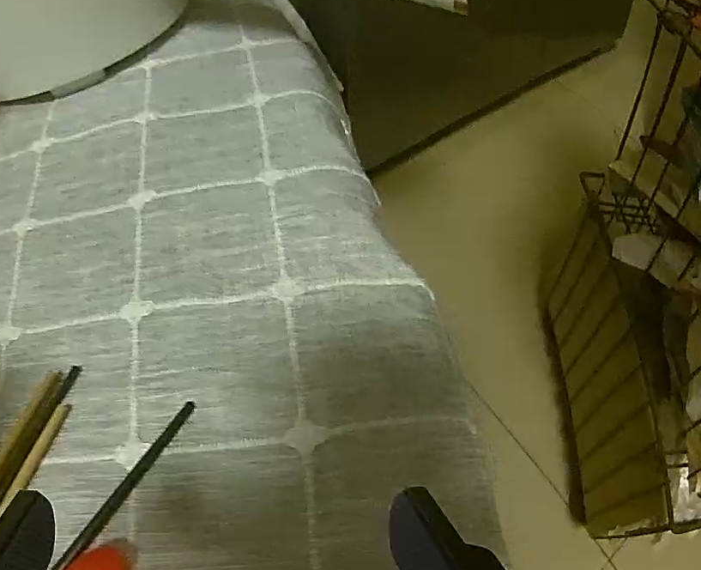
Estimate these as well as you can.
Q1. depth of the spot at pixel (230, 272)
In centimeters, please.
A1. 24.4 centimeters

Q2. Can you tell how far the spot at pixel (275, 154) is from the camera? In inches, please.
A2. 11.2 inches

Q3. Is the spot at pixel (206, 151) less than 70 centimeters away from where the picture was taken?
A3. yes

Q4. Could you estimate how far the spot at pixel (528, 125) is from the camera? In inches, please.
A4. 31.7 inches

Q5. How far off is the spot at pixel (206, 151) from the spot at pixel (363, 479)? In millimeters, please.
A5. 197 millimeters

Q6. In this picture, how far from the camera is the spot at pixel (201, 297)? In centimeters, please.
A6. 23.6 centimeters

